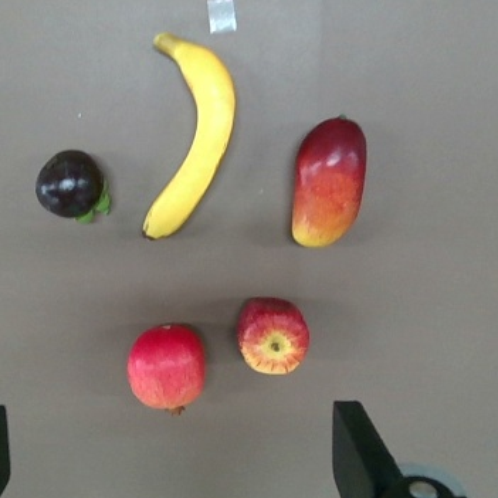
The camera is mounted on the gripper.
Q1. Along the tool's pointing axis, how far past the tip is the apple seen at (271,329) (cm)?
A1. 33cm

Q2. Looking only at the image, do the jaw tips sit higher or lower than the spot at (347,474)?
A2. Higher

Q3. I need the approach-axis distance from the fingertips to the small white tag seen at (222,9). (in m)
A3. 0.36m

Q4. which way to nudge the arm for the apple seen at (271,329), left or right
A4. Right

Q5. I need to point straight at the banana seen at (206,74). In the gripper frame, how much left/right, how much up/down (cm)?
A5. Right 1cm, then up 15cm

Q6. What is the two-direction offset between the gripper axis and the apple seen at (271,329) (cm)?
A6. Right 7cm, then down 8cm

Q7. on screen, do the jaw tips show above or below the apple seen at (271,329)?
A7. Below

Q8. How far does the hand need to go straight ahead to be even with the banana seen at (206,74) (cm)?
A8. 34cm

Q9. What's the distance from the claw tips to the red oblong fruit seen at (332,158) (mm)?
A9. 349mm

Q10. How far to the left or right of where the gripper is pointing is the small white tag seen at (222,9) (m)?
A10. Right 0.02m

